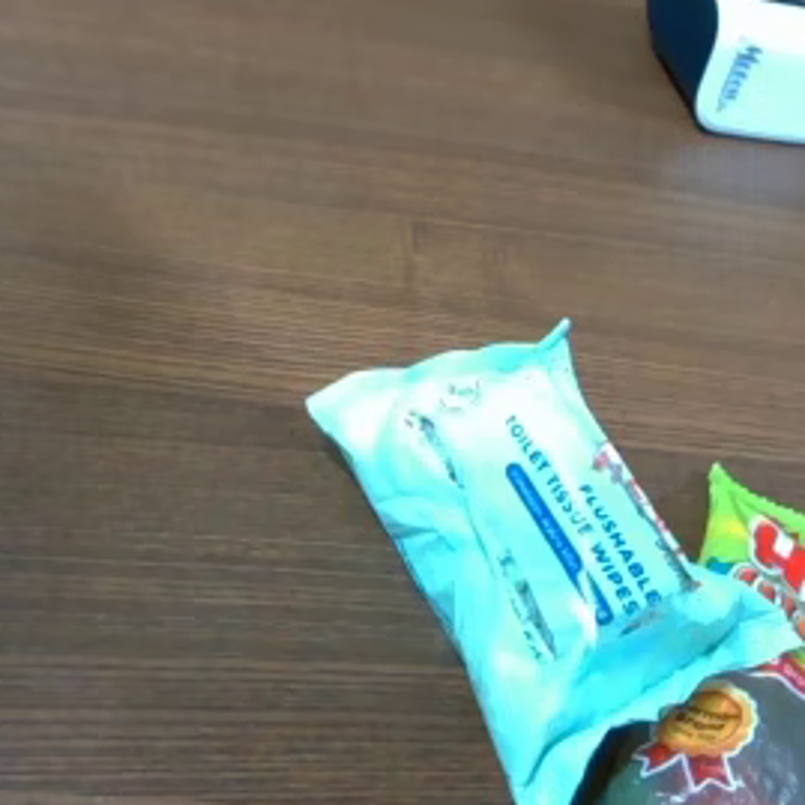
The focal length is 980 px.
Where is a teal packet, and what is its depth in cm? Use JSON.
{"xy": [597, 623], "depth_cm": 22.0}
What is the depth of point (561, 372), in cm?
26.8
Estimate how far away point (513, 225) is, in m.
0.40
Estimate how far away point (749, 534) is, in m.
0.27
